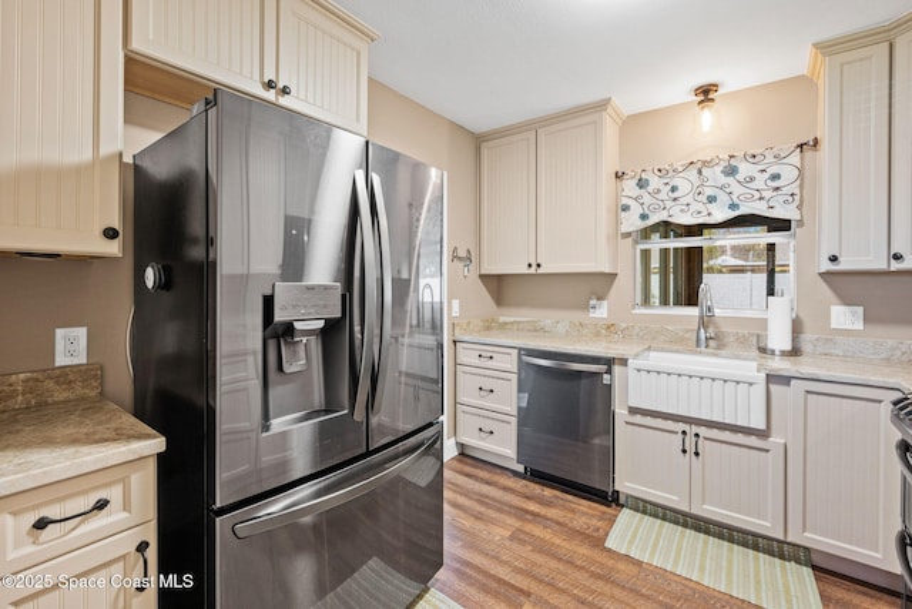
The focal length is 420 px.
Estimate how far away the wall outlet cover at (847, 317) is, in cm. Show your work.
Opposite edges: (830, 317), (864, 317)
Physical size ≈ 18.6 cm
Size in pixels = 864 - 830 = 34 px
Depth = focal length · physical size / size in pixels = 420 · 18.6 / 34 = 229.8 cm
